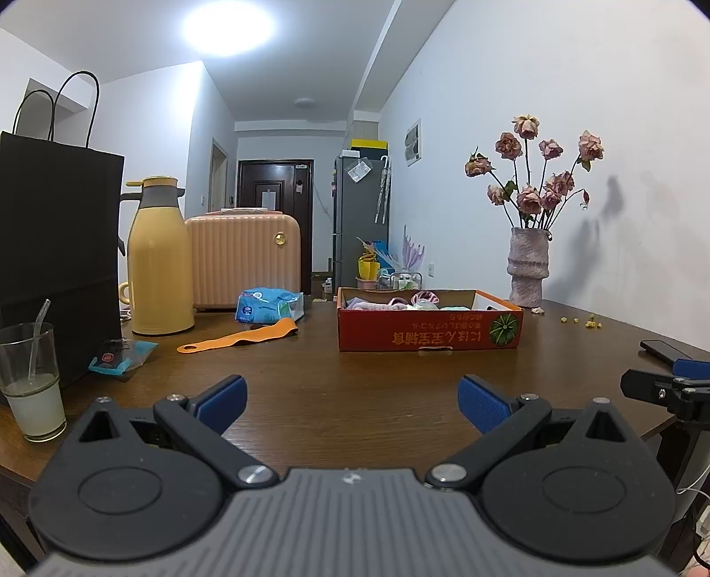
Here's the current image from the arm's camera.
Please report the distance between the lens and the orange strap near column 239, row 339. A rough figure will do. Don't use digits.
Fifty-six centimetres
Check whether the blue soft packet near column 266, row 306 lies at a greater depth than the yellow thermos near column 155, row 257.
Yes
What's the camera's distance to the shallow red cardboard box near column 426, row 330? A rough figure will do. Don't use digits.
Fifty-three centimetres
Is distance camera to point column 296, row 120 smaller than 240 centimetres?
No
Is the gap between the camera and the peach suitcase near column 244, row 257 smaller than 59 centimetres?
No
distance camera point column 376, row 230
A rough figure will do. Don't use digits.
Three hundred forty-four centimetres
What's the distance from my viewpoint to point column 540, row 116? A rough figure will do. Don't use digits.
One hundred one centimetres
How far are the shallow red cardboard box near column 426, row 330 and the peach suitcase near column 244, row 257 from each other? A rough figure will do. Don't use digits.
Forty-seven centimetres
